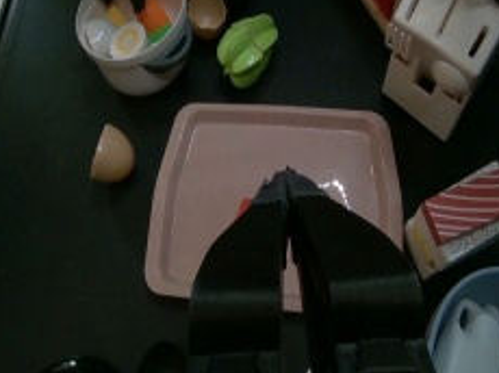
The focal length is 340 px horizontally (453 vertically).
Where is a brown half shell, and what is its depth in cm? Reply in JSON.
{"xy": [113, 152], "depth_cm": 29.5}
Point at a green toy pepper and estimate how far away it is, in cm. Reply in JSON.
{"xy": [248, 48], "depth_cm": 33.4}
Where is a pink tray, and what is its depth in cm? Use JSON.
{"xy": [209, 196], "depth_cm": 30.6}
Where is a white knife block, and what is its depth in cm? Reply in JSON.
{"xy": [450, 11], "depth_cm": 23.5}
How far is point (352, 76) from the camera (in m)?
0.354
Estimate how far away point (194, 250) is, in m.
0.286
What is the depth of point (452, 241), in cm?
22.7
